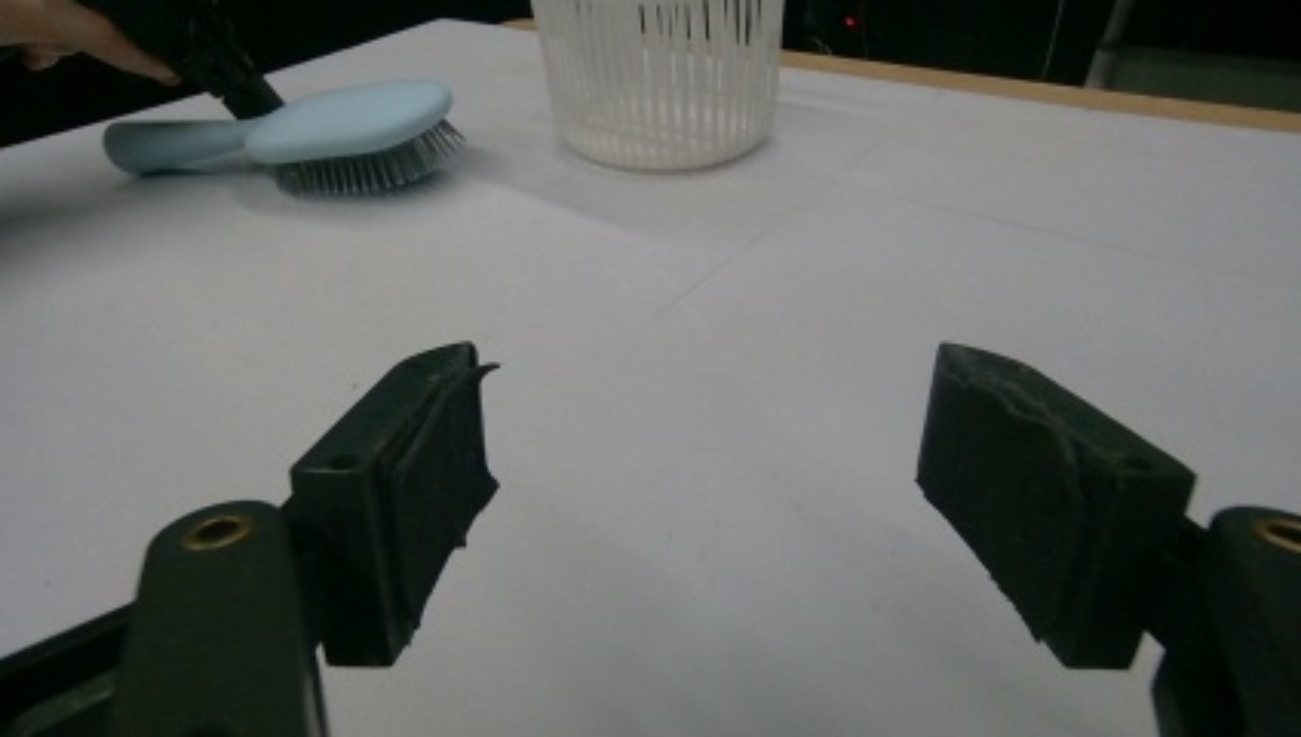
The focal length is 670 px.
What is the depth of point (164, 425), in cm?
22.3
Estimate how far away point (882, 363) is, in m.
0.217
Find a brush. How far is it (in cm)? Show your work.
Location: (345, 121)
Edge pixels: (277, 107), (290, 192)
Size in the image = sqrt((290 - 277)^2 + (192 - 107)^2) = 86 px
Real size ≈ 4.6 cm
Distance from the camera = focal length * real size / size in the image = 670 * 4.6 / 86 = 35.8 cm
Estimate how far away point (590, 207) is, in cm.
32.0
